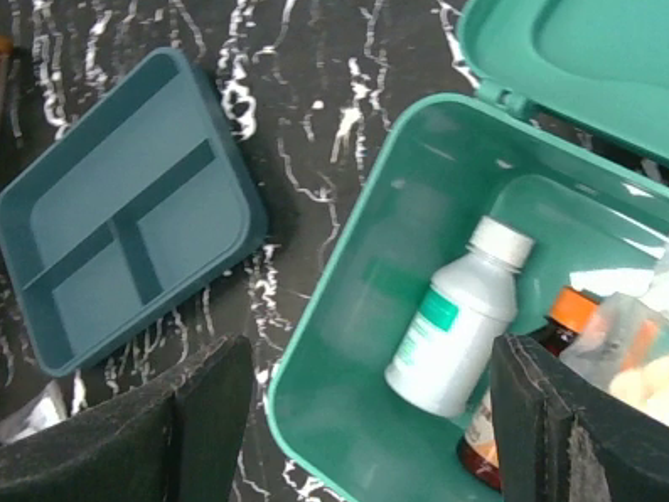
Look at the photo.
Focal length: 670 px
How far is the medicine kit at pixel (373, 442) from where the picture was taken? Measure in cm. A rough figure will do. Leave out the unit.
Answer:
30
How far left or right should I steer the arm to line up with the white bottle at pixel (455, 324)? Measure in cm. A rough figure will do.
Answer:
right 3
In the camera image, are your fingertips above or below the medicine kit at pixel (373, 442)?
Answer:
above
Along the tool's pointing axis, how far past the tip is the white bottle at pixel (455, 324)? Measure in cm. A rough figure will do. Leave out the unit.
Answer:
10
